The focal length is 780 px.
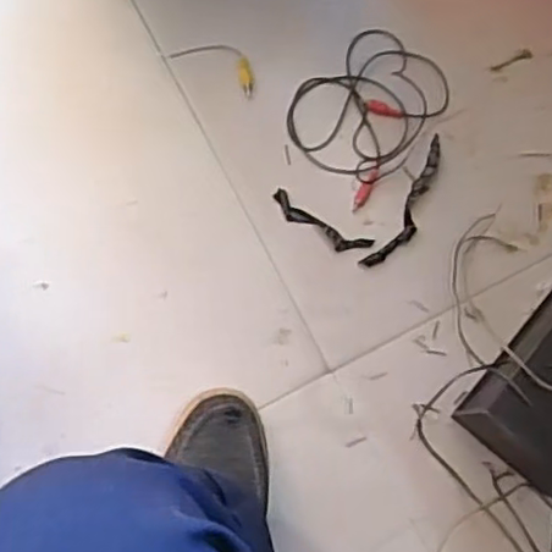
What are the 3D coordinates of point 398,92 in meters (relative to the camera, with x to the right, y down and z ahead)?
(0.123, -0.184, 0.785)

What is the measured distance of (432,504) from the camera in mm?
700

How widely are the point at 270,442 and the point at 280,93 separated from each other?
0.348 meters

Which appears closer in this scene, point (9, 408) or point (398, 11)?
point (9, 408)

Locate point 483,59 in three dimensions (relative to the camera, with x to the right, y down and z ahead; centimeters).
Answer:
(21.4, -22.4, 81.1)

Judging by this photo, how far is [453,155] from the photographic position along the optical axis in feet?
2.575

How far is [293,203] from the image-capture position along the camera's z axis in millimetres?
771

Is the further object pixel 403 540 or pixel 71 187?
pixel 71 187

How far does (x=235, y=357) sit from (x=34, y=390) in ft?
0.620

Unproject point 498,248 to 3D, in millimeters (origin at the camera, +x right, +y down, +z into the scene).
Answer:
(214, -26, 754)

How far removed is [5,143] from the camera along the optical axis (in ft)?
2.561

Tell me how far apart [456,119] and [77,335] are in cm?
43.2

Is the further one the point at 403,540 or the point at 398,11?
the point at 398,11

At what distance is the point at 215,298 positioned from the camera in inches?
29.95

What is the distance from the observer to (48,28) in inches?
31.38

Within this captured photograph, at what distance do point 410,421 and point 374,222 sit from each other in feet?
0.634

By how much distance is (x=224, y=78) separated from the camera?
2.602ft

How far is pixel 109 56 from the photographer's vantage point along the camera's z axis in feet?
2.606

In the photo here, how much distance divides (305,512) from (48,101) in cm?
47.3

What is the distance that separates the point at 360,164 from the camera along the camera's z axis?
77.6cm

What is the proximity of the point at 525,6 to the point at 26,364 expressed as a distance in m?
0.617
